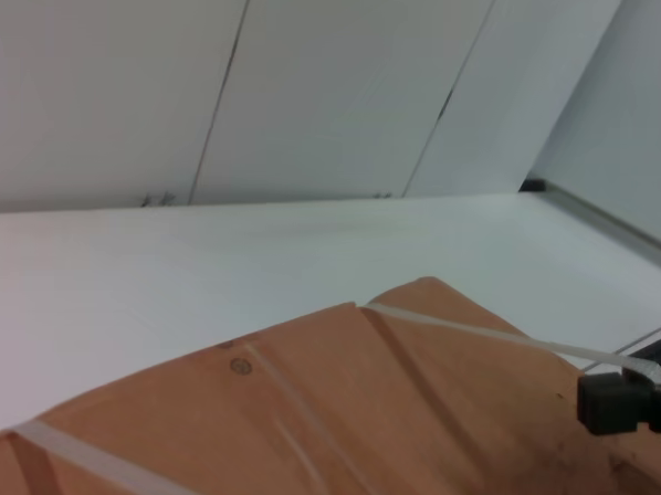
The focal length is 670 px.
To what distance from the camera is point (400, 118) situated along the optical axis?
2.669 feet

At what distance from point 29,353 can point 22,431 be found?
0.221 feet

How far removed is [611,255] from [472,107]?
0.299 metres

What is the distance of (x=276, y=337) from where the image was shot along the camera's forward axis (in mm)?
486

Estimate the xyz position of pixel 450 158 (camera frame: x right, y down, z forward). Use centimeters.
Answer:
(16.5, -12.2, 92.8)

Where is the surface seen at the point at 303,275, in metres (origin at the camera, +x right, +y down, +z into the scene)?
(-0.024, 0.025, 0.606)

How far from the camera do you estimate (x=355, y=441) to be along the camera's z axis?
417 millimetres

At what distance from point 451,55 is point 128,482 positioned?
63.5cm

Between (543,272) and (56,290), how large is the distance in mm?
567

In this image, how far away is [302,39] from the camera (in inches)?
25.74

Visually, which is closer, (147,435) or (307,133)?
(147,435)

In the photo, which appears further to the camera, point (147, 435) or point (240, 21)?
point (240, 21)

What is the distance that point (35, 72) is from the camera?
0.503 metres

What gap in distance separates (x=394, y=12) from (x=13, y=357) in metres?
0.509

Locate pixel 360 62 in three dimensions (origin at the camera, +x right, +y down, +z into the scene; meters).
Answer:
(0.032, -0.197, 0.720)

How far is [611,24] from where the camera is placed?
3.497 feet

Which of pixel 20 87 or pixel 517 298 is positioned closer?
pixel 20 87

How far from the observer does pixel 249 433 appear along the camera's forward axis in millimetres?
393

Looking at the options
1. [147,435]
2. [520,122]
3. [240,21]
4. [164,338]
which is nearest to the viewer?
[147,435]

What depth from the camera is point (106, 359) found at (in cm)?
42.4

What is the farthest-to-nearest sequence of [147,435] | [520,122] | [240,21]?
[520,122], [240,21], [147,435]

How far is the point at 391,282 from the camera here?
65.4 centimetres

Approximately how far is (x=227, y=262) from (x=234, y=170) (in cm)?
14.0
